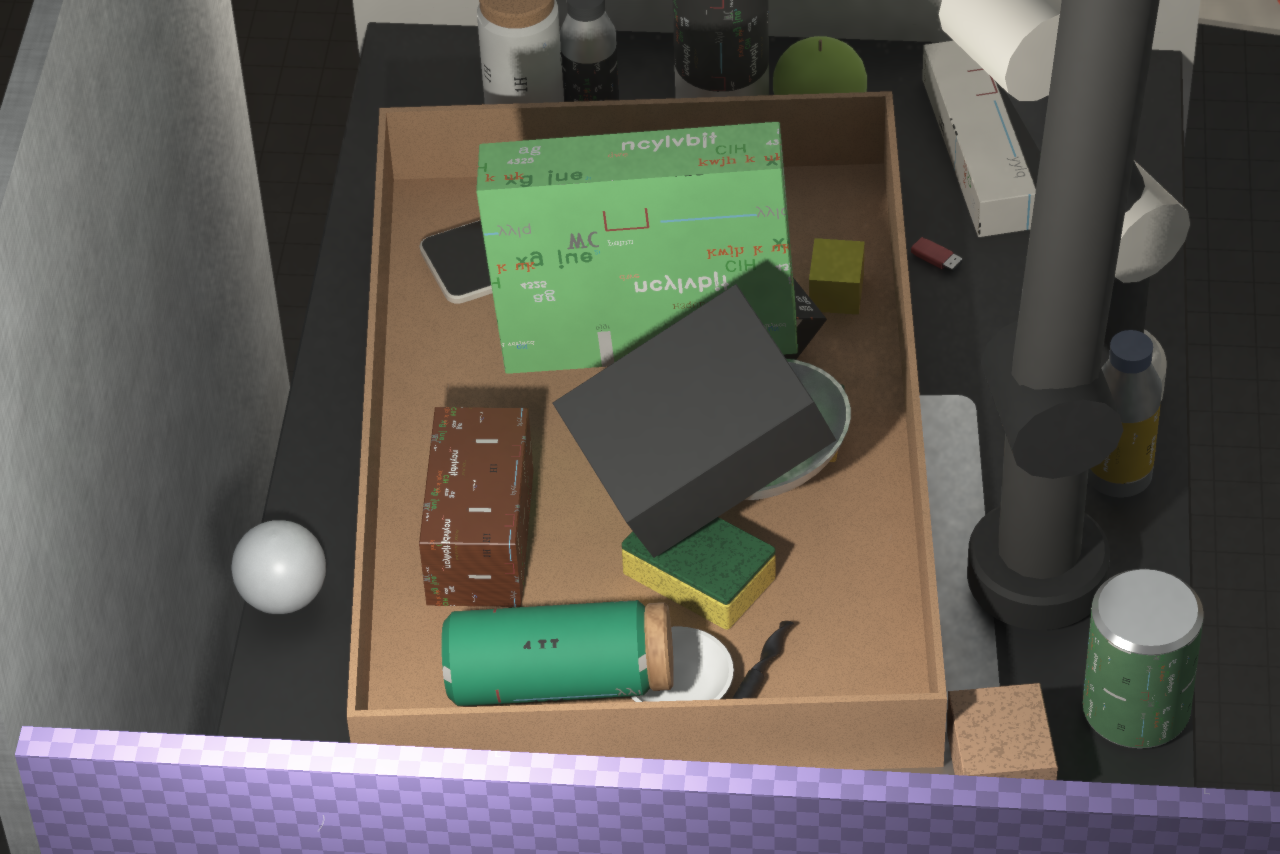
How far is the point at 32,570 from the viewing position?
2.408 m

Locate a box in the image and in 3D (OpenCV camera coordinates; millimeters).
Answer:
(979,140), at (266, -224, 2780)

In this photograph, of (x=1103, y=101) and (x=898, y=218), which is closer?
(x=1103, y=101)

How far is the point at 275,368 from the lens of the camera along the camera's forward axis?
3.253 meters

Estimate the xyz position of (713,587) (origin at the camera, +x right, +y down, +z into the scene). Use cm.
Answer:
(5.1, 11.2, 248.2)

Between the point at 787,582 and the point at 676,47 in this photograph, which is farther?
the point at 676,47

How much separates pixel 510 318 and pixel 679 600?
0.798 feet

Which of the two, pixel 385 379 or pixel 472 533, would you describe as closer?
pixel 472 533

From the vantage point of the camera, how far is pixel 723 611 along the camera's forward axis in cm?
248.3

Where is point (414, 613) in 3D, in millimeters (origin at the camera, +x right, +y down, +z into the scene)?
(-160, 132, 2519)

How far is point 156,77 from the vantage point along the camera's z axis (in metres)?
2.716

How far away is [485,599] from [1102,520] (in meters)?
0.449

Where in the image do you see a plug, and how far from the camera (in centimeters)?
[936,254], 274.0 centimeters

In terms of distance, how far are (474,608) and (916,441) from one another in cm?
33.5

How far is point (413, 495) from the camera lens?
259.4 cm

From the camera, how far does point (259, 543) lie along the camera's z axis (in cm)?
248.7

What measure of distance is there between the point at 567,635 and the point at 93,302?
440mm

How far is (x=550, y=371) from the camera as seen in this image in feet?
8.773

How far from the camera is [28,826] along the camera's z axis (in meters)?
2.436
